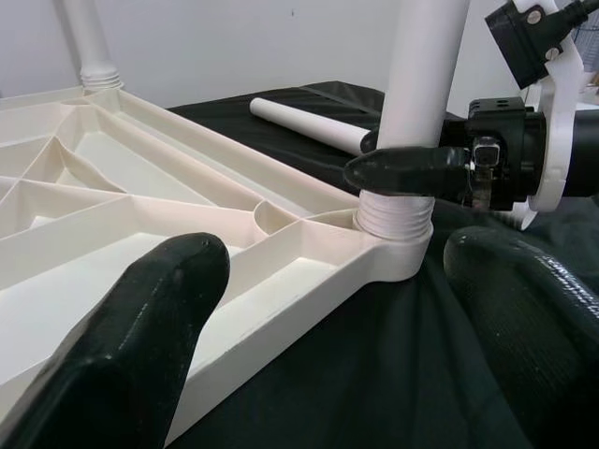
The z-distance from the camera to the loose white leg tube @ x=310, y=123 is 45 cm.
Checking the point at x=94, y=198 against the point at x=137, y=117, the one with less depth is the point at x=94, y=198.
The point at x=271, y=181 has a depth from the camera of 30 cm.
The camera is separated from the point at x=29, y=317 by 18 cm.
